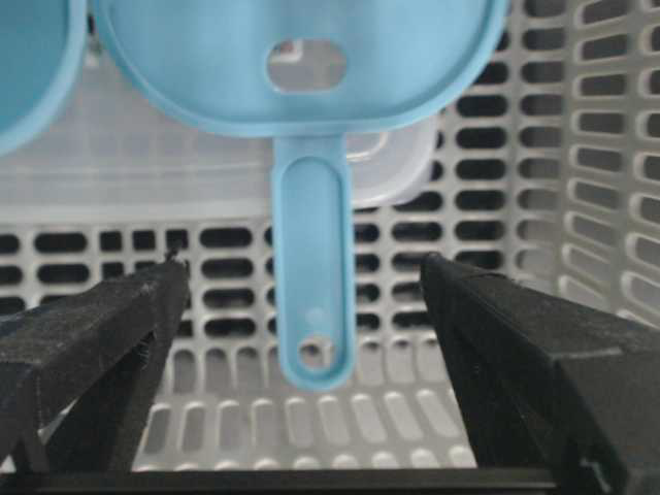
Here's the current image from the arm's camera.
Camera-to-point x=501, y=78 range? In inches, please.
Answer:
11.5 inches
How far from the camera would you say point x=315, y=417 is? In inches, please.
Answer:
11.3 inches
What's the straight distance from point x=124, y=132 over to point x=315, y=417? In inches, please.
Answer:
5.8 inches
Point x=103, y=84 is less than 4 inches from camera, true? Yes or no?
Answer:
No
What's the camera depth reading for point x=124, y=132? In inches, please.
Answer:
8.3 inches
